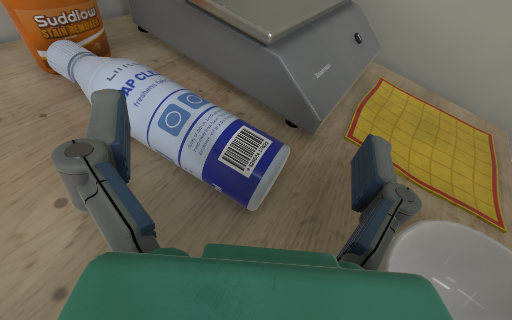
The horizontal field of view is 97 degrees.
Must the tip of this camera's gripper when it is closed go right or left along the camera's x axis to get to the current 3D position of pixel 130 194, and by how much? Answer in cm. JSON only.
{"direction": "left", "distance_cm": 3.5}

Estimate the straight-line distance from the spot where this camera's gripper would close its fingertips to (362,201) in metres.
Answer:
0.066

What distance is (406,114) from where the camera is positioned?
1.263ft

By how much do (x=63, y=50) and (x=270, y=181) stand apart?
0.808 feet

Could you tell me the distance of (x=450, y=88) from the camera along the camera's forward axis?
48.3cm

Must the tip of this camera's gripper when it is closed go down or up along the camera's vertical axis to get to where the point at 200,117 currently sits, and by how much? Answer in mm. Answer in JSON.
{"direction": "up", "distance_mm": 19}

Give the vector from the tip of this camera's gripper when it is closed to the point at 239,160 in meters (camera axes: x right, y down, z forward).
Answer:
(-0.011, 0.016, 0.053)

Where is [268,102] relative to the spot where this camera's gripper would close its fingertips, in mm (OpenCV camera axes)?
(18, -58, 166)

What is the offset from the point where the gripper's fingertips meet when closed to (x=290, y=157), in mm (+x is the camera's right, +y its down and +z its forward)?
(44, 13, 149)

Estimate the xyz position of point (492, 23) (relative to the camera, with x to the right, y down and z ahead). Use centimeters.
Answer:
(41.3, -23.8, 39.8)

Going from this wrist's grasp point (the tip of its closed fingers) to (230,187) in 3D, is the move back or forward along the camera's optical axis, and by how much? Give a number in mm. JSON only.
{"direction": "forward", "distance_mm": 61}

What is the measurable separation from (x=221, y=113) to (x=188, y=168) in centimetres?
5.6

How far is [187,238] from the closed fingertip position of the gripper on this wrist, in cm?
12.2

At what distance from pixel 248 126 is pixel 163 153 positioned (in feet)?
0.264

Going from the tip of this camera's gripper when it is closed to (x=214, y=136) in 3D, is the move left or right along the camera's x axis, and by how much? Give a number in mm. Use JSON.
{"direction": "left", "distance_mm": 32}

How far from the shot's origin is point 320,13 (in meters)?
0.304

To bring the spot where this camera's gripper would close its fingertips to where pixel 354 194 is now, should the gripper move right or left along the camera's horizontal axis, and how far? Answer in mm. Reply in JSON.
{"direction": "right", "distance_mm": 51}

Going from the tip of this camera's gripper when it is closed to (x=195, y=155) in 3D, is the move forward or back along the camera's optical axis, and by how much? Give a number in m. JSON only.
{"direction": "forward", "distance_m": 0.061}

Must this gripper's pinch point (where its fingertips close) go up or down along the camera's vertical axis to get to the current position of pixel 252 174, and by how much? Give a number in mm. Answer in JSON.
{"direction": "down", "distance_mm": 27}

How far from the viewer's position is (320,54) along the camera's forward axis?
0.296 metres
